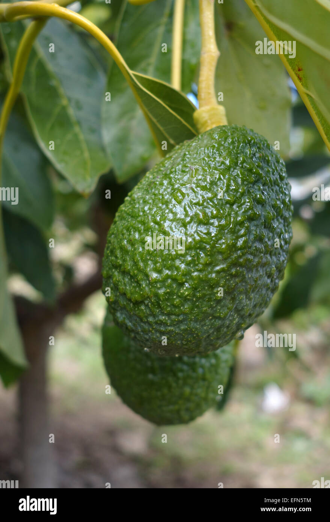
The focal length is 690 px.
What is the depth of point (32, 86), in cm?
40.6
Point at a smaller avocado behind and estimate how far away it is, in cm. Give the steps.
Pixel: (164, 378)
Edges: (104, 362), (221, 396)
Size in the image = sqrt((221 - 104)^2 + (396 - 362)^2) = 122 px
Actual size ≈ 6.0 cm
Depth = focal length * actual size / size in the image = 690 * 6.0 / 122 = 33.9 cm
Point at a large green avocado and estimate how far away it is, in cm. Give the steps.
Pixel: (211, 239)
Edges: (146, 346), (256, 135)
Size in the image = sqrt((256 - 146)^2 + (346 - 135)^2) = 238 px
Actual size ≈ 9.9 cm
Depth = focal length * actual size / size in the image = 690 * 9.9 / 238 = 28.7 cm
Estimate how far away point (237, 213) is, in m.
0.282
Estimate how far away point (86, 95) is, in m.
0.424
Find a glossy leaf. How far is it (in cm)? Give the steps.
Pixel: (29, 253)
Edges: (6, 211), (51, 300)
Size in the image = sqrt((51 - 6)^2 + (300 - 211)^2) = 100 px
Actual size ≈ 8.1 cm
Depth = focal length * actual size / size in the image = 690 * 8.1 / 100 = 55.9 cm
